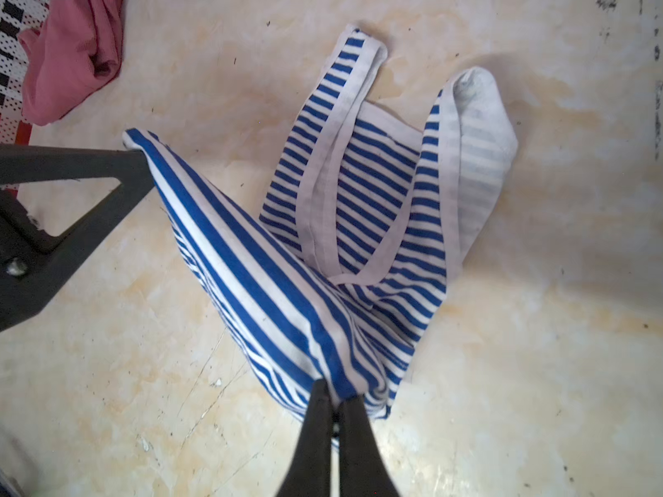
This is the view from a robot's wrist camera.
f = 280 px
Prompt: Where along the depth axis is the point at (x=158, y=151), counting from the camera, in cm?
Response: 14 centimetres, roughly.

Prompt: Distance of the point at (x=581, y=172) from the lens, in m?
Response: 0.17 metres from the camera.

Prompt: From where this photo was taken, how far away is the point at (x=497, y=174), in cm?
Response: I'd say 18 centimetres.

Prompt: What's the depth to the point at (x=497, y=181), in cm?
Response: Depth: 18 centimetres.

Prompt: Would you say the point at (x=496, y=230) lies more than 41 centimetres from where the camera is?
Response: No.

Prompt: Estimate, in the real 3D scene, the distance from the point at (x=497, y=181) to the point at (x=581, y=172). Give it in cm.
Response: I get 5 centimetres.

